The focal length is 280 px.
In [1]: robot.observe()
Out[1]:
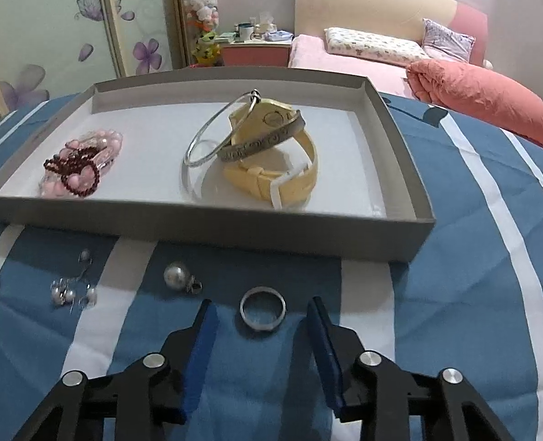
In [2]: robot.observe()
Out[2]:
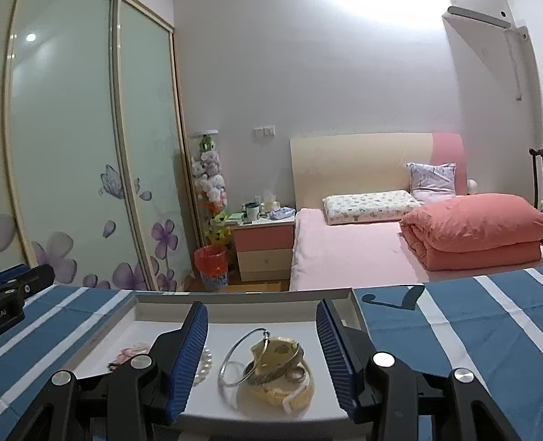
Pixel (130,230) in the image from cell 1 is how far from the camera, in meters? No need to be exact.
The distance from the camera to pixel (130,230) in the image from cell 1 comes out to 0.15 m.

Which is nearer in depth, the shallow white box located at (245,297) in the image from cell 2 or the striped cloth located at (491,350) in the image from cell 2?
The shallow white box located at (245,297) in the image from cell 2 and the striped cloth located at (491,350) in the image from cell 2 differ in depth, and the closer of them is the striped cloth.

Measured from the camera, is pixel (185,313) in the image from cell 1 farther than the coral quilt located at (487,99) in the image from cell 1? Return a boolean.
False

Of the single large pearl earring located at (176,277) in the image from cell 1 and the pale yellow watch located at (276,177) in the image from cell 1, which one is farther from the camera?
Of the two, the pale yellow watch located at (276,177) in the image from cell 1 and the single large pearl earring located at (176,277) in the image from cell 1, the farther is the pale yellow watch.

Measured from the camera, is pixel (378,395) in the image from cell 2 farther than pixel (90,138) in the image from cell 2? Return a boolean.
False

